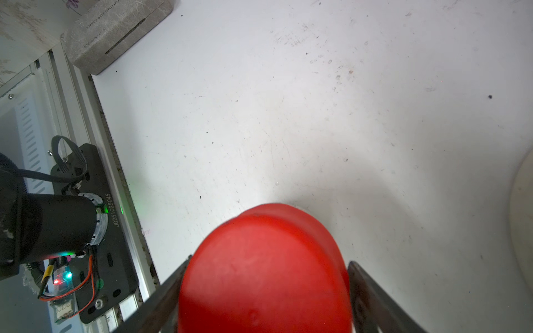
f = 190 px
The straight-line distance between the gripper tips and the red lid is 33 millimetres.
